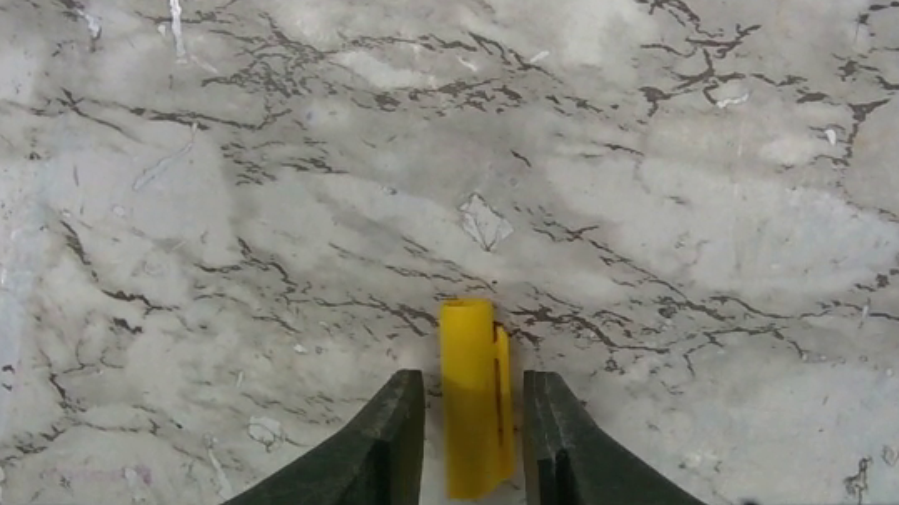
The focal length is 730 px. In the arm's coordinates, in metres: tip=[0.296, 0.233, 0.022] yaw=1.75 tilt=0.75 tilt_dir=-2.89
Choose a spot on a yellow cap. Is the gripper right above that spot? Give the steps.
Yellow cap: pixel (471, 334)
Going straight down, the gripper lands at: (476, 383)
Gap right in the image: about -0.001 m
Gap up in the image: about 0.010 m
Image right, in the arm's axes = (cos(yaw), sin(yaw)) = (cos(1.75), sin(1.75)) = (-0.178, 0.984)
Image up, in the arm's axes = (-sin(yaw), cos(yaw)) = (-0.984, -0.178)
Move = gap right * image right + gap up * image up = -0.001 * (-0.178, 0.984) + 0.010 * (-0.984, -0.178) = (-0.010, -0.003) m
New position = tip + move = (0.296, 0.233) + (-0.010, -0.003) = (0.286, 0.230) m
Length of the move = sqrt((-0.010)^2 + (-0.003)^2) = 0.010 m
Lined up (within 0.02 m)? 0.010 < 0.02, so yes
